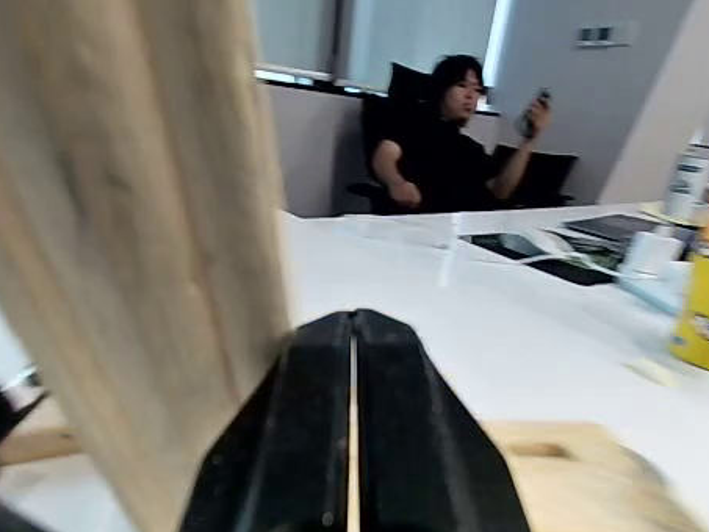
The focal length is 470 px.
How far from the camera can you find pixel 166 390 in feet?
0.313

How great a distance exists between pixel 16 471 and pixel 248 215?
22.5 centimetres

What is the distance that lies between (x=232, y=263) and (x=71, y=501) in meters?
0.194

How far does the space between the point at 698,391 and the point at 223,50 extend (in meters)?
0.470

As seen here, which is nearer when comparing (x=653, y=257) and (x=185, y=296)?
(x=185, y=296)

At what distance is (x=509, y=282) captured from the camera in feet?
2.043

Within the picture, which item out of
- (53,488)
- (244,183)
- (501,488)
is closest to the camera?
(501,488)

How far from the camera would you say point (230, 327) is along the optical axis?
0.090 m

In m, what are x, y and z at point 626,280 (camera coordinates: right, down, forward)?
(0.371, 0.022, 0.666)

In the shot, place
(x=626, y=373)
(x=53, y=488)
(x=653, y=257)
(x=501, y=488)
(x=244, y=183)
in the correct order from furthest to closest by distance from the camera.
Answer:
(x=653, y=257) > (x=626, y=373) > (x=53, y=488) > (x=244, y=183) > (x=501, y=488)

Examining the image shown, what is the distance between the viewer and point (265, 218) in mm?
84

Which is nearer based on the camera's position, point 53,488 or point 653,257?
point 53,488

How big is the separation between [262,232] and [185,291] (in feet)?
0.060

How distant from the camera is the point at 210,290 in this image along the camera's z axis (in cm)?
8.6

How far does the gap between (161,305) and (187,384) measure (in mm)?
19

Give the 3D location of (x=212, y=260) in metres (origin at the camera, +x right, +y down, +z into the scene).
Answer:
(-0.025, -0.001, 0.084)

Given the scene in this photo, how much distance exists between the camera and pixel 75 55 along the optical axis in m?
0.069

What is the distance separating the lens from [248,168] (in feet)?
0.263

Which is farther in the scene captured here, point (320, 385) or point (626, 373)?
point (626, 373)

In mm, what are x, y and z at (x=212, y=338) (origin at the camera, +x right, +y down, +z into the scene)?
(-28, 14, 91)

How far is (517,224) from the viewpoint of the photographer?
3.267 feet

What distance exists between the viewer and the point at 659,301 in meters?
0.596
